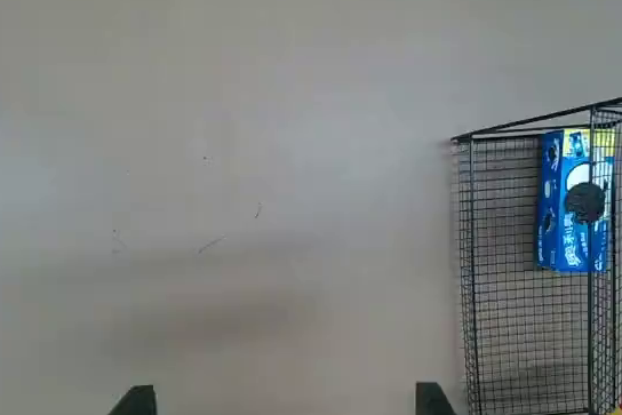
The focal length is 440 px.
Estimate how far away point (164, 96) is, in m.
0.567
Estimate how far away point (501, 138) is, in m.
0.578
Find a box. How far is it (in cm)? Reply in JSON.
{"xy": [573, 201], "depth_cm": 52.8}
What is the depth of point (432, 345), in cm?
60.9
